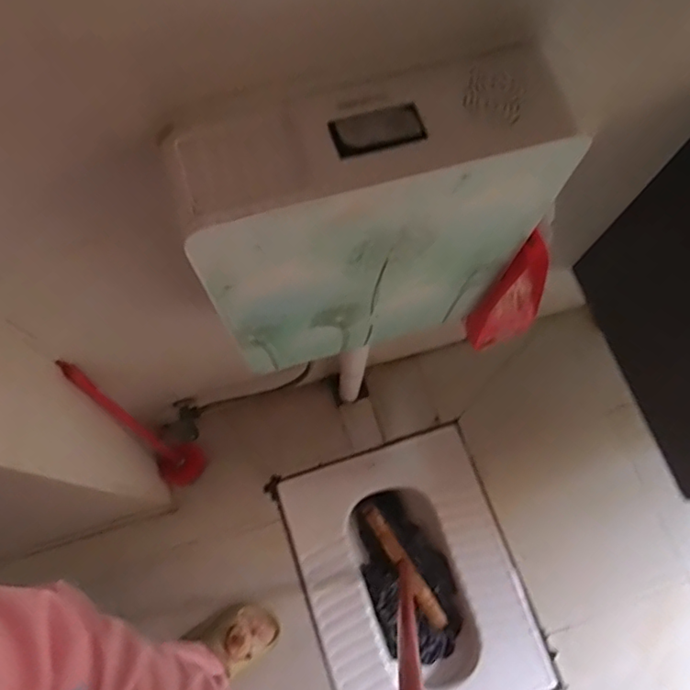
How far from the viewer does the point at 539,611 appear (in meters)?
1.204

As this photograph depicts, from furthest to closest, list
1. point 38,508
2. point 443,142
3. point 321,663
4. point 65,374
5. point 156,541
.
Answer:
point 156,541 > point 321,663 > point 65,374 > point 38,508 > point 443,142

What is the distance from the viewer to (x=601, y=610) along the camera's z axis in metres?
1.196

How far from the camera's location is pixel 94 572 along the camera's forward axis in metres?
1.193

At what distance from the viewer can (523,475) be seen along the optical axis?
1285mm

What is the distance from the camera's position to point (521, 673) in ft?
3.795

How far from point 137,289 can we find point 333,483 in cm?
69.9

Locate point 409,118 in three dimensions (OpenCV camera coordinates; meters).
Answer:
(0.055, -0.194, 0.473)

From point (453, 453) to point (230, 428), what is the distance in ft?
1.732

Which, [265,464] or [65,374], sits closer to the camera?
[65,374]

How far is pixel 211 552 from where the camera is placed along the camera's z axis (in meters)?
1.236

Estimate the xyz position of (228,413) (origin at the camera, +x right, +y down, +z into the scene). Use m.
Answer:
(-0.267, 0.157, 1.269)

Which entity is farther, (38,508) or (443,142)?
(38,508)

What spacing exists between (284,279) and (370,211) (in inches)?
4.71

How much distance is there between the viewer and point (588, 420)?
134.6 centimetres

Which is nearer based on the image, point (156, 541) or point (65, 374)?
point (65, 374)

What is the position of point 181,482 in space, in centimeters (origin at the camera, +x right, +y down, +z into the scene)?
(-37.1, 31.1, 125.1)

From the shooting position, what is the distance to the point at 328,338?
29.18 inches

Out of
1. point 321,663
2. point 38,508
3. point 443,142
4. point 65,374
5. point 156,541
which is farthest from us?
point 156,541

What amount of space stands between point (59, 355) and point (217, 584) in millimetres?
668

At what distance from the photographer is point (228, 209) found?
0.437 meters

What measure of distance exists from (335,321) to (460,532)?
2.602 ft

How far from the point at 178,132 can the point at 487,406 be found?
102.6 cm
